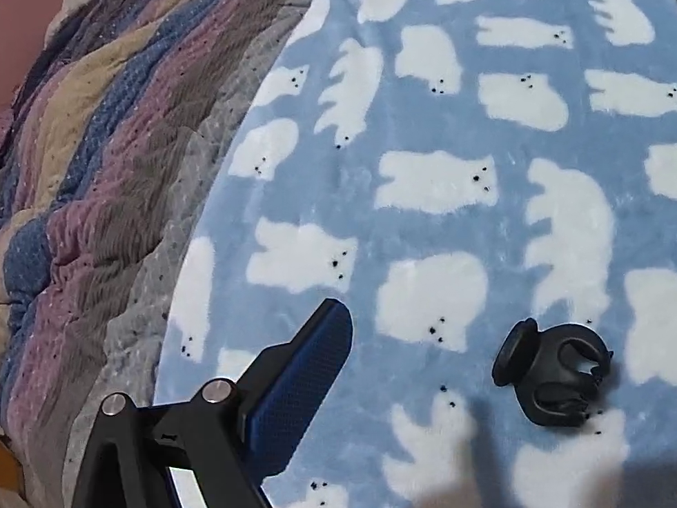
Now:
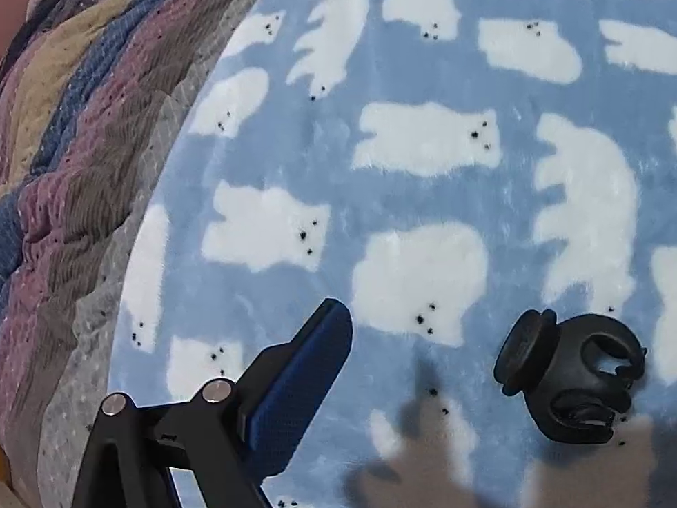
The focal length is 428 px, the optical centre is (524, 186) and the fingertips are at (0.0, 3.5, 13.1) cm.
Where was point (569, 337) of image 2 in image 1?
[549, 342]
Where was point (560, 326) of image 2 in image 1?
[541, 333]
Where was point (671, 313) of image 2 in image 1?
[640, 324]
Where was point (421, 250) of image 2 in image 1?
[433, 275]
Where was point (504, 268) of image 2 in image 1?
[500, 288]
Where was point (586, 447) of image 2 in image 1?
[566, 431]
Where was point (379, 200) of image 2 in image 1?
[398, 234]
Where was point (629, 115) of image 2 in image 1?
[608, 156]
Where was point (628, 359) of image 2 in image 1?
[597, 360]
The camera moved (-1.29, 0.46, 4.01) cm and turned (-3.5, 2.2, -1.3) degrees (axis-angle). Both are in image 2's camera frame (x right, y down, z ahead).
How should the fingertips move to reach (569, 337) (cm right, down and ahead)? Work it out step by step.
In image 1: (549, 342)
Lens distortion: small
Corrected for the turn = (549, 342) rotated by (3.5, -2.2, 1.3) degrees = (529, 313)
Disparity in x = 529 − 569 = -40 px
Pixels from centre = 529 − 524 = 5 px
Depth = (focal length × move right − pixels from centre × move ahead) / disparity = (428 × (-1.29) − 5 × 4.01) / (-40) = (-552.12 − 20.05) / (-40) = -572.17 / (-40) = 14.3 cm
Right of the camera ≈ 1.6 cm
Down from the camera ≈ 5.3 cm
Offset = (right, down, depth) − fingertips = (1.6, 5.3, 14.3) − (0.0, 3.5, 13.1) = (1.6, 1.8, 1.2) cm
Between the fingers? no
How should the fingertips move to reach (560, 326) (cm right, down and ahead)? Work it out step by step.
In image 1: (541, 333)
Lens distortion: small
Corrected for the turn = (541, 333) rotated by (3.5, -2.2, 1.3) degrees = (521, 304)
Disparity in x = 521 − 560 = -39 px
Pixels from centre = 521 − 524 = -3 px
Depth = (focal length × move right − pixels from centre × move ahead) / disparity = (428 × (-1.29) − (-3) × 4.01) / (-39) = (-552.12 − (-12.03)) / (-39) = -540.09 / (-39) = 13.8 cm
Right of the camera ≈ 1.2 cm
Down from the camera ≈ 4.7 cm
Offset = (right, down, depth) − fingertips = (1.2, 4.7, 13.8) − (0.0, 3.5, 13.1) = (1.2, 1.2, 0.7) cm
Between the fingers? maybe
